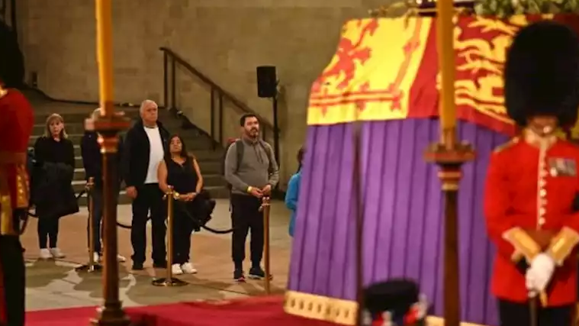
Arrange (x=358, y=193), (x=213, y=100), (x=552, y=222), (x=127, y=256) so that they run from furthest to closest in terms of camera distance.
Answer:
(x=213, y=100) → (x=127, y=256) → (x=552, y=222) → (x=358, y=193)

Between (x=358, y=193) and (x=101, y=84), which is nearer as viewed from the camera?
(x=358, y=193)

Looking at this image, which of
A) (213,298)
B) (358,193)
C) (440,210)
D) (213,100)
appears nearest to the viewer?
(358,193)

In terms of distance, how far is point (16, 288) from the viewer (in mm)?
9419

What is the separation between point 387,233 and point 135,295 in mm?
5502

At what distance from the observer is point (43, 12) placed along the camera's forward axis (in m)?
25.2

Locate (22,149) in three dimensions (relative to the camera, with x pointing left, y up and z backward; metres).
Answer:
(1.45, 0.07, -9.52)

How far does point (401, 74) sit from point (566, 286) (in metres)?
1.96

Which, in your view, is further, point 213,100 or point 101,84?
point 213,100

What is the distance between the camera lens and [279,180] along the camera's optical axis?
2181 cm

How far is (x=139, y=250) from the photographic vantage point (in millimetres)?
14774

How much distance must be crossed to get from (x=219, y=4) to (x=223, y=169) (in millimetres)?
8311

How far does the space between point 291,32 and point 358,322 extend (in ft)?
52.4

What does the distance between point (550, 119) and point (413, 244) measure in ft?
4.95

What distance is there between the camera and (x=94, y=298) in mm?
13225

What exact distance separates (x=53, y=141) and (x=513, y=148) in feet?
30.0

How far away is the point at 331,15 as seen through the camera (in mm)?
20803

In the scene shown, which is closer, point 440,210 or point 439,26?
point 439,26

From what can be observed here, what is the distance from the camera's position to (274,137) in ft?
70.9

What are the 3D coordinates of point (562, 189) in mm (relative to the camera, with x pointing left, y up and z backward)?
(-1038, -102, -6676)

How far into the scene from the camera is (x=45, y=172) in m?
10.2

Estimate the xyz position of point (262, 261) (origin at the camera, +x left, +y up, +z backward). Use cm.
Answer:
(24, -86, -1525)

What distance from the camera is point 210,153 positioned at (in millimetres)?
22479
